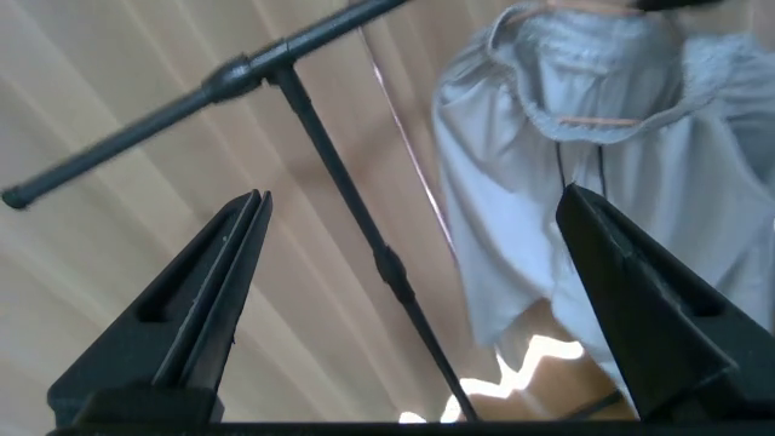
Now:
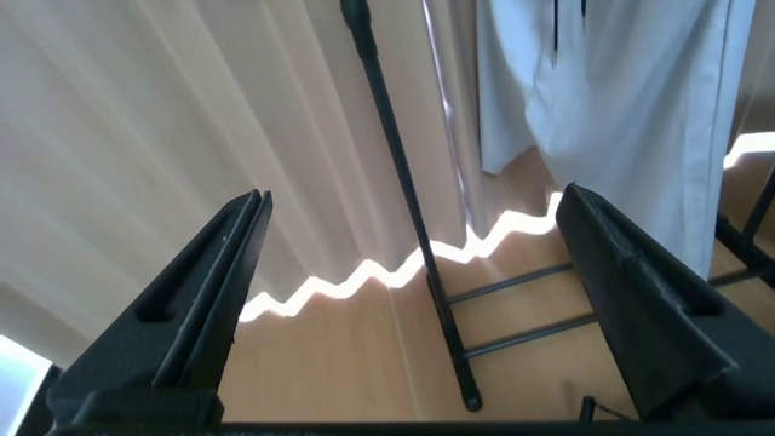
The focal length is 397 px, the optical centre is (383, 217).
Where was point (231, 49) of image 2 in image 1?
[260, 268]
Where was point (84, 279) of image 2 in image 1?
out of view
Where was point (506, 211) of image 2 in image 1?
[535, 336]
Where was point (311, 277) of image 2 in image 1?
out of view
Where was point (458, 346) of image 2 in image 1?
out of view
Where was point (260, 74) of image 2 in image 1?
[289, 283]
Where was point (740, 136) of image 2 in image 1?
hidden
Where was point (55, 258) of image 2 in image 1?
out of view
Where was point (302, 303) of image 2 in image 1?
out of view
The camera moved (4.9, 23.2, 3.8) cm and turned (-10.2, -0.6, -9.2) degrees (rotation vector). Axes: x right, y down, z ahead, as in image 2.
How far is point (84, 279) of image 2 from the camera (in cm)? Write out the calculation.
Same point in image 1: out of view, so can't triangulate
Depth by eye ≈ 101.9 cm
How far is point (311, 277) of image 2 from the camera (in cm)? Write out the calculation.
Same point in image 1: out of view, so can't triangulate
Depth by eye ≈ 117.4 cm
